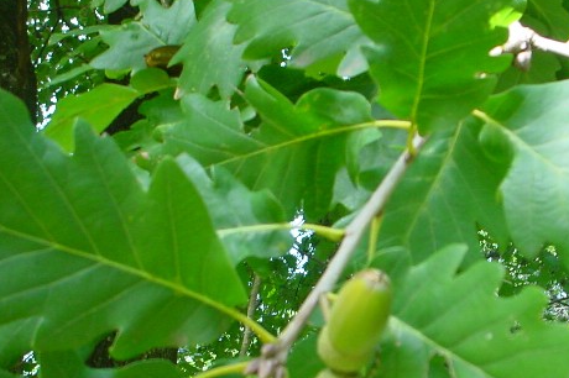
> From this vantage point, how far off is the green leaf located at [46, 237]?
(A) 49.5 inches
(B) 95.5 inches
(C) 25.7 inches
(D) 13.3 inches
(D)
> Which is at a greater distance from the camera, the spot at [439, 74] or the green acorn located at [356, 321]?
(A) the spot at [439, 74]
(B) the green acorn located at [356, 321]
(A)
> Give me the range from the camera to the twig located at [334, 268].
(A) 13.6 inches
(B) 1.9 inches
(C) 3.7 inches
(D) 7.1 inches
(A)
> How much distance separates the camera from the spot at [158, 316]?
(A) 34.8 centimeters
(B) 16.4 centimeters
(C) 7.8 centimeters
(A)
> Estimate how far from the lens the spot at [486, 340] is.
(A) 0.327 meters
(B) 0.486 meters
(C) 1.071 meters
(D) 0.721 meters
(A)
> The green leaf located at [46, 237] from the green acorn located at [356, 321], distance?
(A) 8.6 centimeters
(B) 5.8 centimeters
(A)
